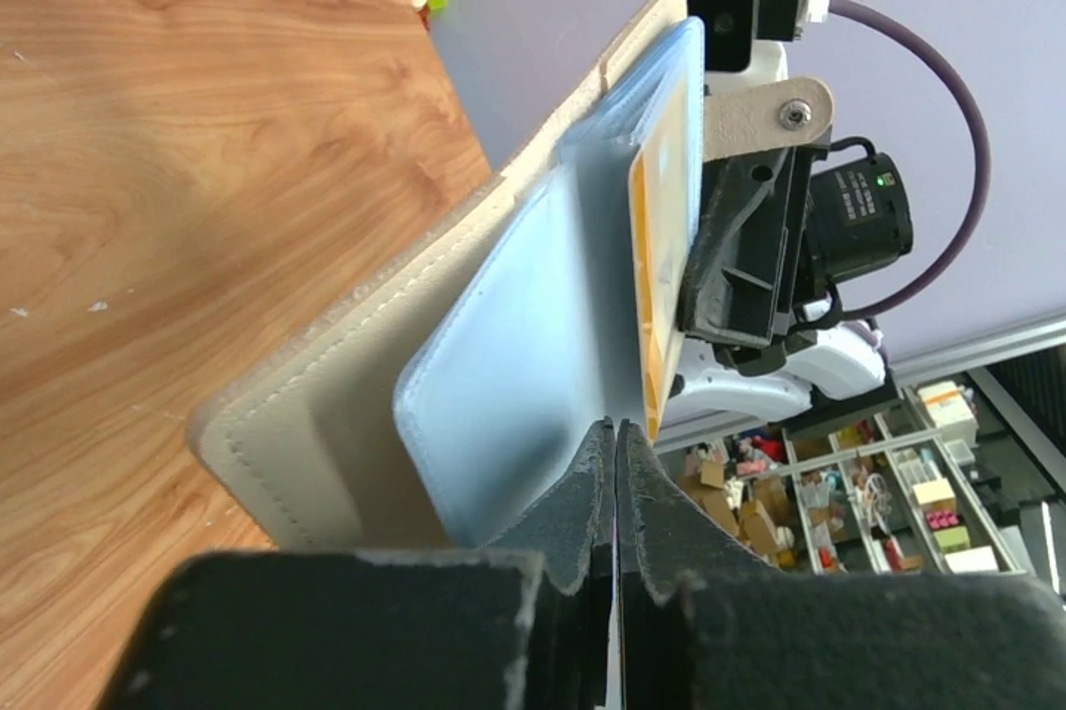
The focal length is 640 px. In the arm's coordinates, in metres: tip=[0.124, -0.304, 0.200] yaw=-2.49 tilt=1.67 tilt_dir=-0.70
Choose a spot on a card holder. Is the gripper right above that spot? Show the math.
Card holder: at (521, 370)
Where the gripper would land: (53, 620)
Error right in the picture ~ -0.041 m (as if seen from straight overhead; perspective puts the point's pixel right of the landing spot)
Error up in the picture ~ -0.024 m (as if seen from straight overhead; perspective puts the point's pixel above the landing spot)
Picture right, in the arm's axes = (cos(yaw), sin(yaw)) = (cos(-2.49), sin(-2.49)) = (-0.795, -0.606)
Picture up, in the arm's axes = (-sin(yaw), cos(yaw)) = (0.606, -0.795)
Move = error right * picture right + error up * picture up = -0.041 * (-0.795, -0.606) + (-0.024) * (0.606, -0.795) = (0.018, 0.044) m
New position = tip + move = (0.124, -0.304) + (0.018, 0.044) = (0.142, -0.260) m
Length of the move = sqrt(0.018**2 + 0.044**2) = 0.048 m
Lined up (within 0.02 m)? 0.048 >= 0.02, so no
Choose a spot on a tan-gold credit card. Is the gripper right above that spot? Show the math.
Tan-gold credit card: at (649, 207)
Where the gripper would land: (53, 620)
Error right in the picture ~ -0.041 m (as if seen from straight overhead; perspective puts the point's pixel right of the landing spot)
Error up in the picture ~ 0.017 m
Picture right, in the arm's axes = (cos(yaw), sin(yaw)) = (cos(-2.49), sin(-2.49)) = (-0.795, -0.606)
Picture up, in the arm's axes = (-sin(yaw), cos(yaw)) = (0.606, -0.795)
Move = error right * picture right + error up * picture up = -0.041 * (-0.795, -0.606) + 0.017 * (0.606, -0.795) = (0.043, 0.011) m
New position = tip + move = (0.124, -0.304) + (0.043, 0.011) = (0.167, -0.293) m
Length of the move = sqrt(0.043**2 + 0.011**2) = 0.044 m
Lined up (within 0.02 m)? 0.044 >= 0.02, so no
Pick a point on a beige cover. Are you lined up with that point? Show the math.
Beige cover: at (290, 435)
Where the gripper would land: (53, 620)
Error right in the picture ~ -0.061 m (as if seen from straight overhead; perspective puts the point's pixel right of the landing spot)
Error up in the picture ~ -0.052 m (as if seen from straight overhead; perspective puts the point's pixel above the landing spot)
Picture right, in the arm's axes = (cos(yaw), sin(yaw)) = (cos(-2.49), sin(-2.49)) = (-0.795, -0.606)
Picture up, in the arm's axes = (-sin(yaw), cos(yaw)) = (0.606, -0.795)
Move = error right * picture right + error up * picture up = -0.061 * (-0.795, -0.606) + (-0.052) * (0.606, -0.795) = (0.017, 0.078) m
New position = tip + move = (0.124, -0.304) + (0.017, 0.078) = (0.141, -0.226) m
Length of the move = sqrt(0.017**2 + 0.078**2) = 0.080 m
Lined up (within 0.02 m)? 0.080 >= 0.02, so no
